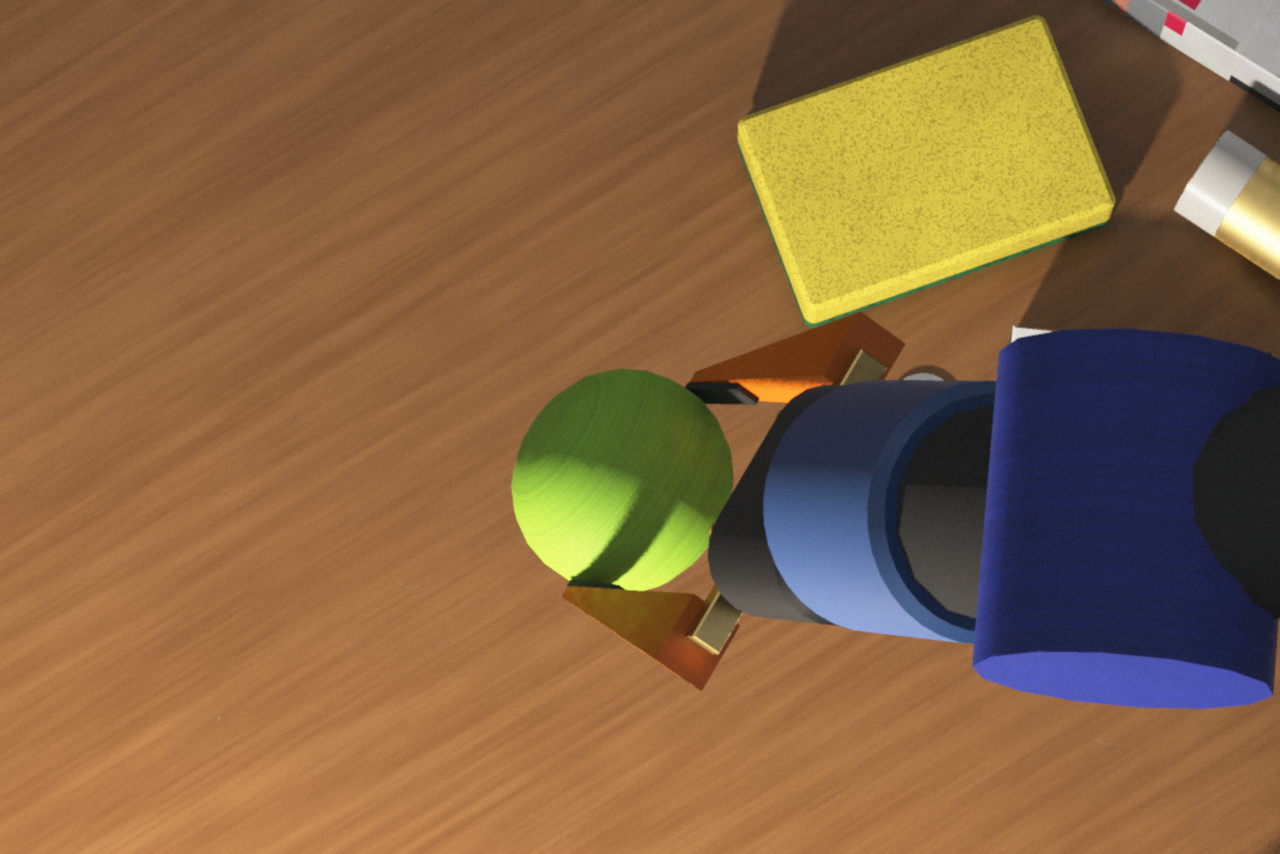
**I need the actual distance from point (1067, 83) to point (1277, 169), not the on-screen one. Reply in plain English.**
It comes to 0.08 metres.

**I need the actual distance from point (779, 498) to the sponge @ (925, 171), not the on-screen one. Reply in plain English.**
It comes to 0.52 metres.

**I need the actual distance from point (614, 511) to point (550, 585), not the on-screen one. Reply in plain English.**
It comes to 0.37 metres.

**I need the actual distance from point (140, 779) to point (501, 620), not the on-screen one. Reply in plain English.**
It comes to 0.13 metres.

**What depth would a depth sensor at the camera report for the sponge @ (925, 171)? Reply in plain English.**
Depth: 1.71 metres.

